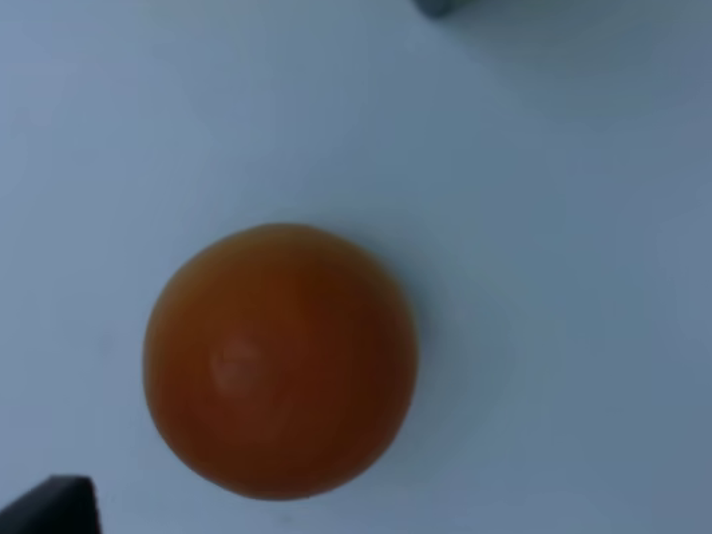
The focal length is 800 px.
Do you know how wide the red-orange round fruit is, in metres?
0.065
